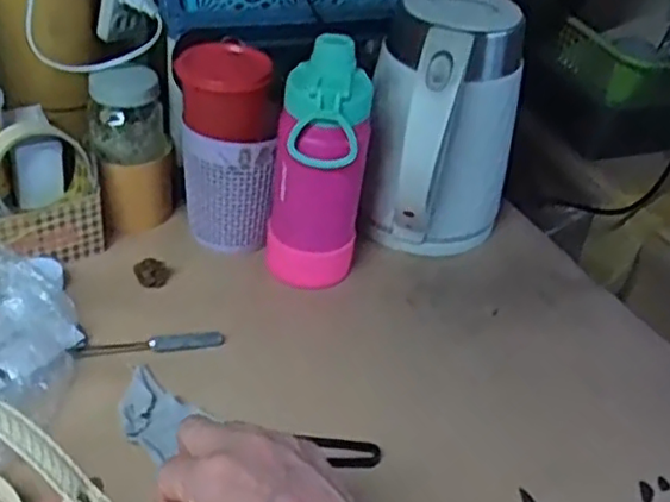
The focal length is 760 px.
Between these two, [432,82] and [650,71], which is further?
[650,71]

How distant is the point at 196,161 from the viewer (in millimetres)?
648

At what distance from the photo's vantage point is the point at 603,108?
0.89 metres

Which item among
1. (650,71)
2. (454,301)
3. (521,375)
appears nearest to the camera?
(521,375)

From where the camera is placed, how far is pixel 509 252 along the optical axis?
2.407ft

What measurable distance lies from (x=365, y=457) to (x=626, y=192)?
0.52 metres

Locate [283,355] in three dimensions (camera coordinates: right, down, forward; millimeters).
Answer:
(-42, 85, 619)

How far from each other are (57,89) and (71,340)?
0.25 metres

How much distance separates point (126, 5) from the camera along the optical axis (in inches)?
26.53

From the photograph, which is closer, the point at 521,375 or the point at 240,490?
the point at 240,490

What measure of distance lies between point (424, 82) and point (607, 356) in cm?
26.3

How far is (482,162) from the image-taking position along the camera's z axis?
0.69m

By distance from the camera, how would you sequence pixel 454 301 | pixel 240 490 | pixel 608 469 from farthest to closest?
1. pixel 454 301
2. pixel 608 469
3. pixel 240 490

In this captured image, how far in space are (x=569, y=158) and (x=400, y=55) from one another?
15.50 inches

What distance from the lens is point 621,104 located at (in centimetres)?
88.5

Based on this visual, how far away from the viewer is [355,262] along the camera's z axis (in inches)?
28.07

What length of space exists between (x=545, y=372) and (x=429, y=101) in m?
0.23

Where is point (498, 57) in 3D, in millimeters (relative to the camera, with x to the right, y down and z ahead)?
(139, -165, 660)

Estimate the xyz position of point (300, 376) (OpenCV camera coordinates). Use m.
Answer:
(-0.028, 0.100, 0.609)

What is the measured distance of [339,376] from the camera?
2.012ft

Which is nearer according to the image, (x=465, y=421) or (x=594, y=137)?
(x=465, y=421)

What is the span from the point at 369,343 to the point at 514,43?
0.941 ft

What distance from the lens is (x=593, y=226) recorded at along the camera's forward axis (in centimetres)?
93.0
